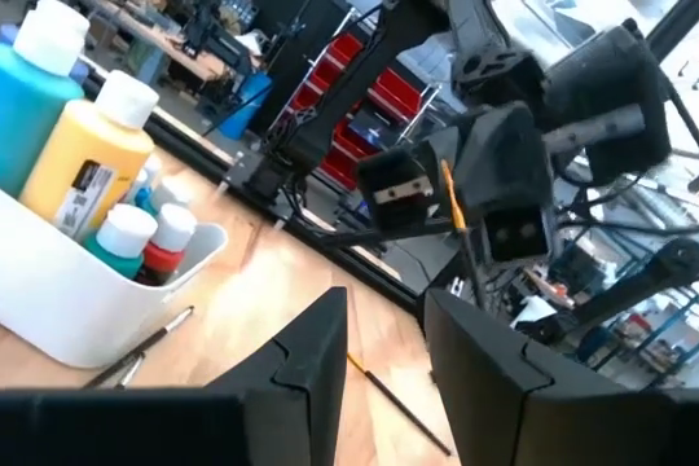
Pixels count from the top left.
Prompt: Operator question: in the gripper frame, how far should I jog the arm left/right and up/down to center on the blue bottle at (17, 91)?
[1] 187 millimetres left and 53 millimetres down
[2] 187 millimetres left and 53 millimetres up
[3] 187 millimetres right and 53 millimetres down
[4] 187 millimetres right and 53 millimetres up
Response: [2] 187 millimetres left and 53 millimetres up

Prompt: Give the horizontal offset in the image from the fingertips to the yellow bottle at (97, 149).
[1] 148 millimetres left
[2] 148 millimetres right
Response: [1] 148 millimetres left

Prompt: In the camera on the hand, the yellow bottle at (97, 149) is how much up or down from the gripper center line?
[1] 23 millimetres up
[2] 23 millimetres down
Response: [1] 23 millimetres up

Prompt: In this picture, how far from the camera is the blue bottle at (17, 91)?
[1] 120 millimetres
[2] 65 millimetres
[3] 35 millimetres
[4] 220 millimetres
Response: [4] 220 millimetres

